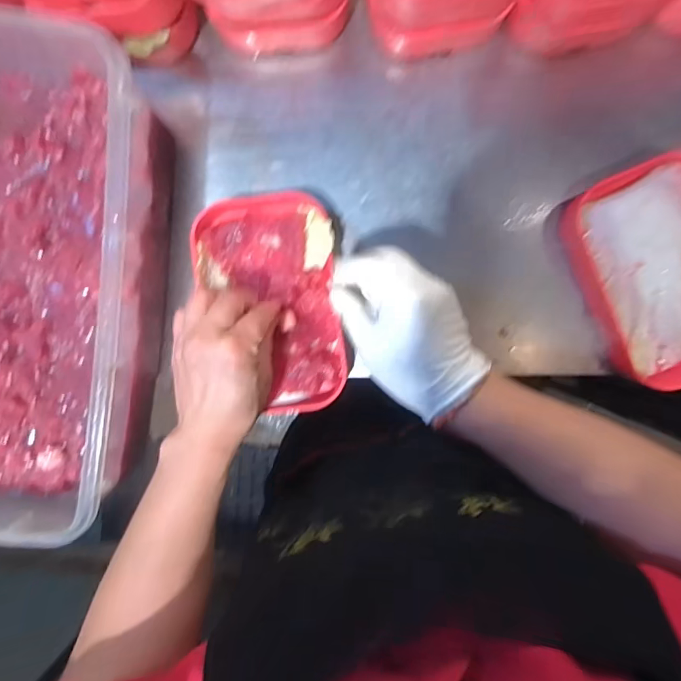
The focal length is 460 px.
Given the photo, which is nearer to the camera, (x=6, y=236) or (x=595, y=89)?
(x=6, y=236)

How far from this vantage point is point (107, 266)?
31.9 centimetres

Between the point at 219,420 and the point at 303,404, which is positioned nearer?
the point at 219,420

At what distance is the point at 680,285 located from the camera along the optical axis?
39.5 centimetres

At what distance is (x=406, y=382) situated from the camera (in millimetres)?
306

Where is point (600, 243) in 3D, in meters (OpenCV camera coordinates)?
(0.230, -0.086, 0.409)

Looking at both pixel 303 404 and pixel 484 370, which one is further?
pixel 303 404

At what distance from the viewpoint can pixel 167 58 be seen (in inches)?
16.47

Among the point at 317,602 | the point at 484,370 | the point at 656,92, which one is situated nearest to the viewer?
the point at 317,602

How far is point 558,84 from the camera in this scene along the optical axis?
0.432 metres

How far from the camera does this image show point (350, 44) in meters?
0.424

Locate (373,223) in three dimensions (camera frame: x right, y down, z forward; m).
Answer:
(0.031, -0.110, 0.433)

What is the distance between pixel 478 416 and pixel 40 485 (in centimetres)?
35.6

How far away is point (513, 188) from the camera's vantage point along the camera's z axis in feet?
1.405

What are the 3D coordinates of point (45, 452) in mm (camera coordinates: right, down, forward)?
(-247, 94, 385)

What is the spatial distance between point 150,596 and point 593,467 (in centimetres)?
30.0

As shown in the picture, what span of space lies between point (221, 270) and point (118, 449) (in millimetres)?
176

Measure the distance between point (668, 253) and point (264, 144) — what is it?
368 mm

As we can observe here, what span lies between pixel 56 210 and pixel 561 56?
1.535 ft

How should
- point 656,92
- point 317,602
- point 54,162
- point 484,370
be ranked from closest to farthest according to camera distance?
point 317,602 < point 484,370 < point 54,162 < point 656,92

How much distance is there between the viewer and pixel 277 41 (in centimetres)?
40.9

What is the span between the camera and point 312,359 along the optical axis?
0.402 meters

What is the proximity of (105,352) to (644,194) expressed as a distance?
45.5 centimetres
